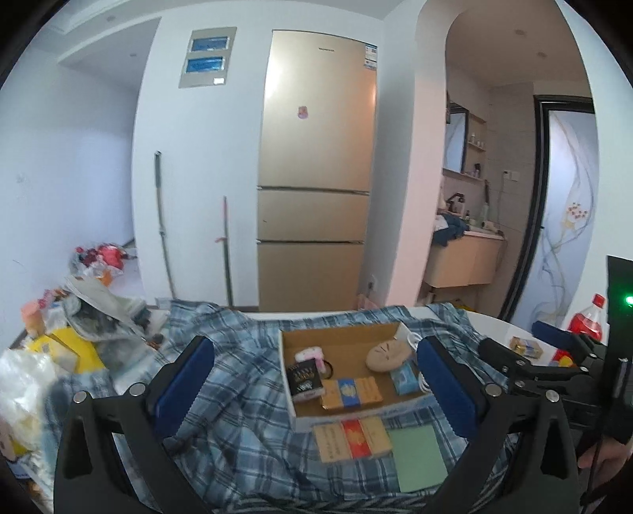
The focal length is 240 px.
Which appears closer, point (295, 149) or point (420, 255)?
point (295, 149)

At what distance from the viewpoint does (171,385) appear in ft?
0.21

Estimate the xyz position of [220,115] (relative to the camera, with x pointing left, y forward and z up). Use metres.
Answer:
(0.606, 1.238, 0.963)

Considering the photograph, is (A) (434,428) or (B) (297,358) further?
(B) (297,358)

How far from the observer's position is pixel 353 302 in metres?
1.33

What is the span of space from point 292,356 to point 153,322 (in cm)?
30.7

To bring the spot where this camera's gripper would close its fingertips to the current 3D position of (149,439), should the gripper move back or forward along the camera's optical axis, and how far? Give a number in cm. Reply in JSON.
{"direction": "back", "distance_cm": 9.1}

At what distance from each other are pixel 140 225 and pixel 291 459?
1.75 metres

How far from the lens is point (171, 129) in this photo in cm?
118.8

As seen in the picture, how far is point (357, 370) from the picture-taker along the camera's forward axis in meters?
0.38

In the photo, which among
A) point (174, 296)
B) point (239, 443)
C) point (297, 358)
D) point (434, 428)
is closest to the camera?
point (239, 443)

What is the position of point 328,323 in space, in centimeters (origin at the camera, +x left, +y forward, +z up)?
(-2.6, 50.5, -12.0)

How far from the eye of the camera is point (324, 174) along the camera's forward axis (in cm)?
103.9

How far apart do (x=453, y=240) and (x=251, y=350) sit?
1436mm

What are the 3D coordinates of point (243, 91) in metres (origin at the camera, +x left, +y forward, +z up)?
(0.465, 1.204, 1.122)

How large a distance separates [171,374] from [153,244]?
1.77 m

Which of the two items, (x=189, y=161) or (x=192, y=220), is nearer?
(x=189, y=161)

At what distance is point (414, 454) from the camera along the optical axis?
0.715 feet

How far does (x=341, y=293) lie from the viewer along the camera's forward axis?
1286 mm

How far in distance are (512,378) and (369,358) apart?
11.53 inches

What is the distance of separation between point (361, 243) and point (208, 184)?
3.370 feet

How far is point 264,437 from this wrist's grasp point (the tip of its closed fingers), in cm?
21.7

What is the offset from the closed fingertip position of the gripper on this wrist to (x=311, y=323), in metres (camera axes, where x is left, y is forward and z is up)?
(0.009, 0.371, -0.083)

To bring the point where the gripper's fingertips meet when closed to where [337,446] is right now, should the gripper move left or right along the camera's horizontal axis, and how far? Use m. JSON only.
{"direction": "right", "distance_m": 0.025}

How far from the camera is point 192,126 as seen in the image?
1.22 meters

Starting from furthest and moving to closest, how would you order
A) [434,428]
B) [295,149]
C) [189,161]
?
[189,161] → [295,149] → [434,428]

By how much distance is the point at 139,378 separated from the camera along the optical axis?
0.742 ft
